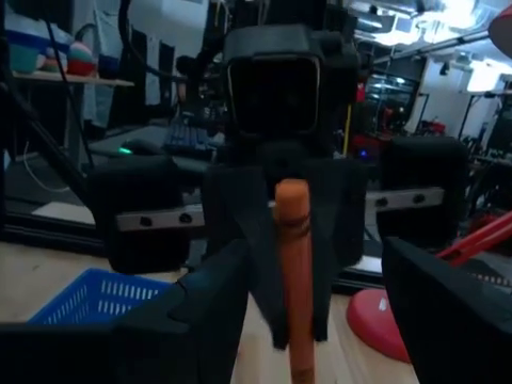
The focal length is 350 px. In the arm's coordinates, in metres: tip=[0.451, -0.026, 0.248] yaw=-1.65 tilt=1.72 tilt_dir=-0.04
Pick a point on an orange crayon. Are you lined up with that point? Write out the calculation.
Orange crayon: pixel (292, 195)
Spot straight below the gripper: (307, 289)
Gap right in the image ~ -0.014 m
Gap up in the image ~ -0.021 m (as if seen from straight overhead; perspective puts the point's pixel above the landing spot)
Image right, in the arm's axes = (cos(yaw), sin(yaw)) = (cos(-1.65), sin(-1.65)) = (-0.079, -0.997)
Image up, in the arm's axes = (-sin(yaw), cos(yaw)) = (0.997, -0.079)
Move = gap right * image right + gap up * image up = -0.014 * (-0.079, -0.997) + (-0.021) * (0.997, -0.079) = (-0.020, 0.016) m
Target = tip + move = (0.451, -0.026) + (-0.020, 0.016) = (0.431, -0.010) m
Distance to move = sqrt((-0.020)**2 + 0.016**2) = 0.026 m
Lined up (within 0.02 m)? 0.026 >= 0.02, so no
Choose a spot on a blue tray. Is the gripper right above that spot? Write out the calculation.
Blue tray: pixel (100, 297)
Spot straight below the gripper: (307, 289)
Gap right in the image ~ -0.185 m
Gap up in the image ~ 0.274 m (as if seen from straight overhead; perspective puts the point's pixel below the landing spot)
Image right, in the arm's axes = (cos(yaw), sin(yaw)) = (cos(-1.65), sin(-1.65)) = (-0.079, -0.997)
Image up, in the arm's axes = (-sin(yaw), cos(yaw)) = (0.997, -0.079)
Move = gap right * image right + gap up * image up = -0.185 * (-0.079, -0.997) + 0.274 * (0.997, -0.079) = (0.288, 0.163) m
Target = tip + move = (0.451, -0.026) + (0.288, 0.163) = (0.739, 0.137) m
Distance to move = sqrt(0.288**2 + 0.163**2) = 0.331 m
Lined up (within 0.02 m)? 0.331 >= 0.02, so no
